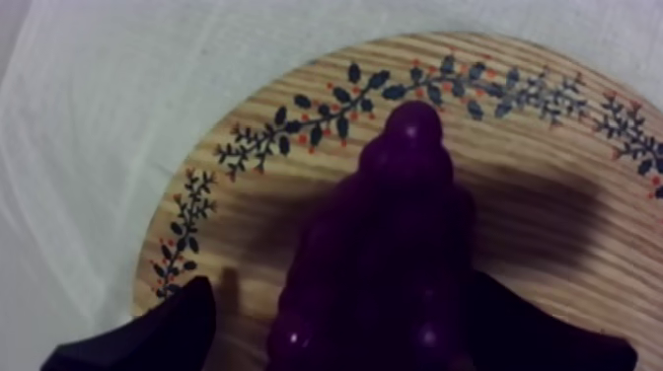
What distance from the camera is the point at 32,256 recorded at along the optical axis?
0.798 ft

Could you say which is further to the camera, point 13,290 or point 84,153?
point 13,290

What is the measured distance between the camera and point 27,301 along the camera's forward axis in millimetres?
252

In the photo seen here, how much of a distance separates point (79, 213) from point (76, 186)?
0.018 metres

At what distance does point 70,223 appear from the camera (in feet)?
0.727

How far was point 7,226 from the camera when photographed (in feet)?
0.842

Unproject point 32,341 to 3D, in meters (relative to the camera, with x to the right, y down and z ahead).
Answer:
(-0.282, 0.144, 0.256)

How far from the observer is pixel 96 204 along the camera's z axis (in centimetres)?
21.2

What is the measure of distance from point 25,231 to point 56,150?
0.090 meters

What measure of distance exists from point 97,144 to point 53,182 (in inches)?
2.53

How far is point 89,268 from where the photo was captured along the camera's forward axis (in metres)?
0.218

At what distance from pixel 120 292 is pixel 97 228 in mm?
44

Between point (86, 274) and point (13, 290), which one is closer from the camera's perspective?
point (86, 274)

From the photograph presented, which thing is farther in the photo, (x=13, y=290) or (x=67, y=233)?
(x=13, y=290)

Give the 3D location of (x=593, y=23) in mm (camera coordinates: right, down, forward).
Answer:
(109, -69, 120)

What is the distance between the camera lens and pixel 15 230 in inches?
9.90

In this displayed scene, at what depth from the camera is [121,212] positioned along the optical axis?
204mm
